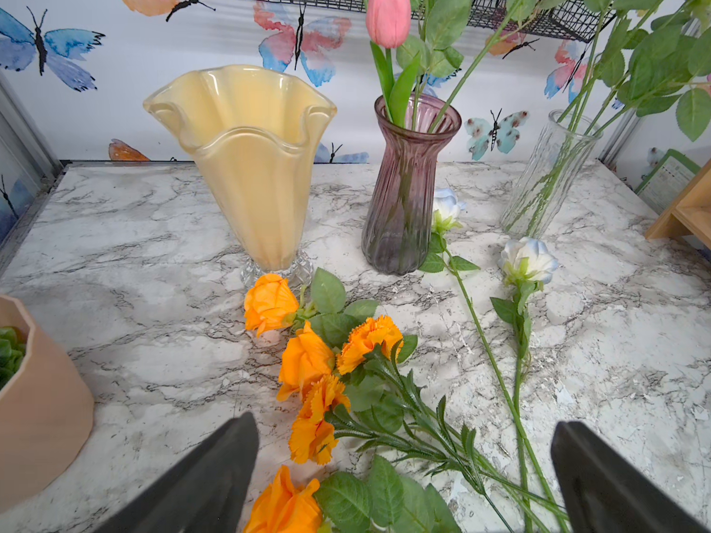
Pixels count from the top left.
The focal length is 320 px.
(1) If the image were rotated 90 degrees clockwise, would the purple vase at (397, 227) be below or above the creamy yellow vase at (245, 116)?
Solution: below
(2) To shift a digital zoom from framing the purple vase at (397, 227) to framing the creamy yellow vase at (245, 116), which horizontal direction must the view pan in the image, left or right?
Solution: left
